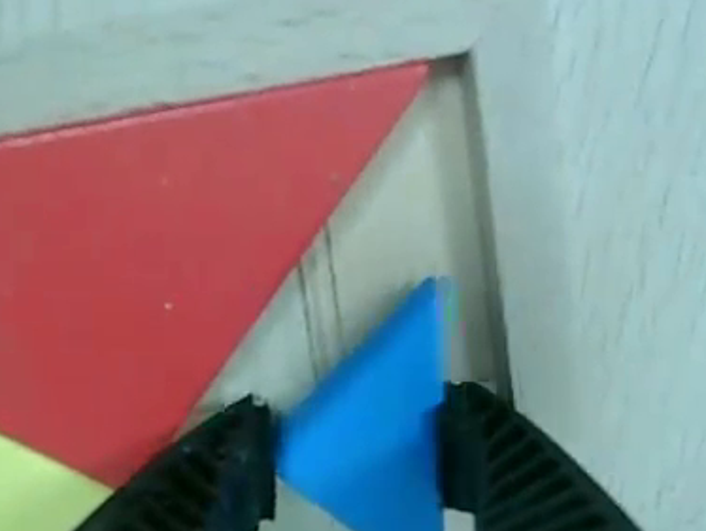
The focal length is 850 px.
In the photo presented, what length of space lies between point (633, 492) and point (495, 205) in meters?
0.06

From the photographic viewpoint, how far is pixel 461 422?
0.385 ft

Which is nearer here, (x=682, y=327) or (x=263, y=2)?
(x=263, y=2)

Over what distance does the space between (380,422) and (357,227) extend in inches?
1.11

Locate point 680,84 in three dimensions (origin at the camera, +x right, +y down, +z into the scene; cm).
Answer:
(4.7, -2.6, 12.4)

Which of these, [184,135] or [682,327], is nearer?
[184,135]

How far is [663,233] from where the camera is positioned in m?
0.13

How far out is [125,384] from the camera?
120mm

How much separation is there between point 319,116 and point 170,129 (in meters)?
0.02

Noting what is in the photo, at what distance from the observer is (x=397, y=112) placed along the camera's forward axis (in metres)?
0.11

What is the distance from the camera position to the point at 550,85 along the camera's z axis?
12.0 centimetres

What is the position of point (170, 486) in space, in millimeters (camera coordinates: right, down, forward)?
(-23, 27, 106)

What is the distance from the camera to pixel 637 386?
0.14 m

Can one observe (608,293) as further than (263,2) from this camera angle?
Yes

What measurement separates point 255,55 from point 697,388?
8.8cm

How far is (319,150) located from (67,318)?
41 mm

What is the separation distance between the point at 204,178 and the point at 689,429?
9.0 cm

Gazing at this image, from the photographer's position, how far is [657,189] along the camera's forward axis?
0.421 feet

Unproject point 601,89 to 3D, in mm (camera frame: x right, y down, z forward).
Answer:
(35, -25, 122)

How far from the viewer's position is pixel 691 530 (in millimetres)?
149

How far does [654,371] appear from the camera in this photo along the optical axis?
138 mm
